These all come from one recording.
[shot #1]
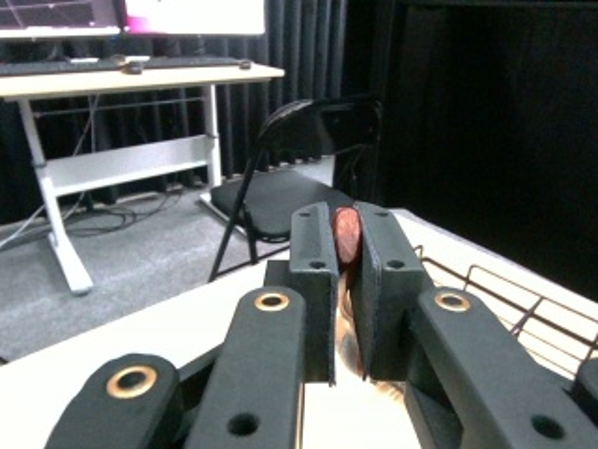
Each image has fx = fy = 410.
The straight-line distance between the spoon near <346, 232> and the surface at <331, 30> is 8.7 feet.
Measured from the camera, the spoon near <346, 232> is 0.3 feet away.
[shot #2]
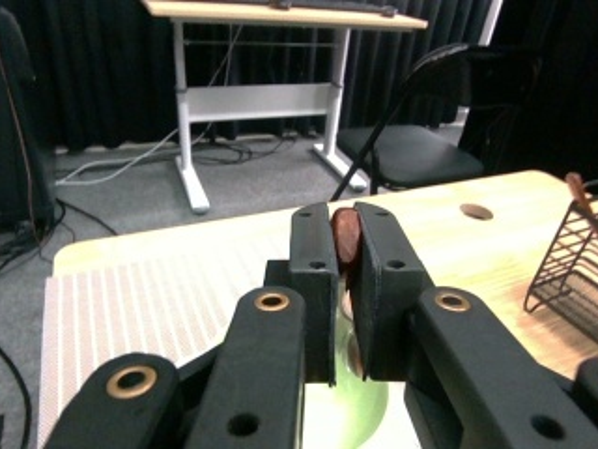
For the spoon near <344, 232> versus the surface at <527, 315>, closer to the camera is the spoon near <344, 232>.
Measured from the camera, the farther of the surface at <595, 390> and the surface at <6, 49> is the surface at <6, 49>.
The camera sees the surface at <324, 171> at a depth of 6.5 feet.
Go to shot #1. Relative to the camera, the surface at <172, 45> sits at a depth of 6.0 feet.
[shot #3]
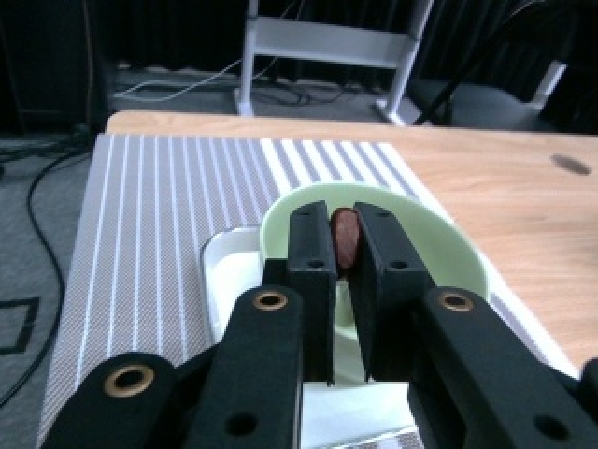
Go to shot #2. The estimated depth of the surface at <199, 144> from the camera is 6.9 feet.
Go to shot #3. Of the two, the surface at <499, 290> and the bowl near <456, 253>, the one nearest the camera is the bowl near <456, 253>.
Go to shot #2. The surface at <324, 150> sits 6.8 feet from the camera.
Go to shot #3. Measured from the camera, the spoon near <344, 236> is 0.3 feet away.
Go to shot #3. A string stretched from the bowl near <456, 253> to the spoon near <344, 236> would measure 0.5 feet.
